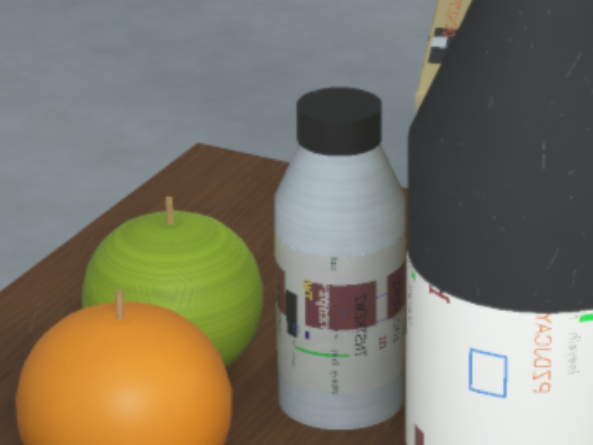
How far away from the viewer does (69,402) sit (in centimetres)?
90.0

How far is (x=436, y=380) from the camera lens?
0.770 metres

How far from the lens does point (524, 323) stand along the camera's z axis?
29.34 inches

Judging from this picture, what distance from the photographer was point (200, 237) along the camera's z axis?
98.8 centimetres

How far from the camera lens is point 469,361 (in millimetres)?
758

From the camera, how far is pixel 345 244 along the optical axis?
37.28 inches

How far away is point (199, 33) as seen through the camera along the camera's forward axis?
2.974 metres

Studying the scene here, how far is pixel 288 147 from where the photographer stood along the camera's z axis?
2.710 m
